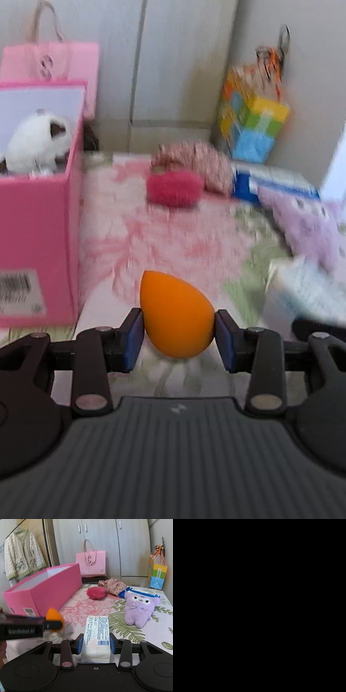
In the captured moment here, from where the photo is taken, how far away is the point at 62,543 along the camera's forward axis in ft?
3.179

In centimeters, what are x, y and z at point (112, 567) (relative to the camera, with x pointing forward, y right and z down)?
(100.8, 27.3, -41.7)

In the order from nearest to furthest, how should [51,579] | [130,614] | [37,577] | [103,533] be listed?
1. [130,614]
2. [51,579]
3. [37,577]
4. [103,533]

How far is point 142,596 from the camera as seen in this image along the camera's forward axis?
234 mm

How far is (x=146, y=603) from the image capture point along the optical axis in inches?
8.16

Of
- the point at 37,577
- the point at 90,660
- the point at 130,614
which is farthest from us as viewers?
the point at 37,577

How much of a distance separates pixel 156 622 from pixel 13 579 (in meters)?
1.300

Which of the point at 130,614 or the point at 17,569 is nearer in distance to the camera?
the point at 130,614

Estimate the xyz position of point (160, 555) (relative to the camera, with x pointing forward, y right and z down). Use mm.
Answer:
(523, 542, -403)

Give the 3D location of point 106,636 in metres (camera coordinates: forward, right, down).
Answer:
(0.126, 0.026, 0.041)

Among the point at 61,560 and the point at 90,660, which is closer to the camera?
the point at 90,660

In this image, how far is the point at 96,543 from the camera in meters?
0.899

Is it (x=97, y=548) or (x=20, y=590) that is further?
(x=97, y=548)

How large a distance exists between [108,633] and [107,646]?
2.3 centimetres

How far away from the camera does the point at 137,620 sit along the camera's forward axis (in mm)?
189

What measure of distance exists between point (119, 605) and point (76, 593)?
186mm

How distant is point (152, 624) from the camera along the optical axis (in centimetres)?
19.3

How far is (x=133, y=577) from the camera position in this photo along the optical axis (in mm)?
1002

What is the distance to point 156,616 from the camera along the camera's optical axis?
213mm

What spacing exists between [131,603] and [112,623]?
0.065 meters

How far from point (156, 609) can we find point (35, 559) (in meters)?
1.373

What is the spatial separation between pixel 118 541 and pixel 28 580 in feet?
3.007

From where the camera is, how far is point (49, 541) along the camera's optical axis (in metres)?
1.081
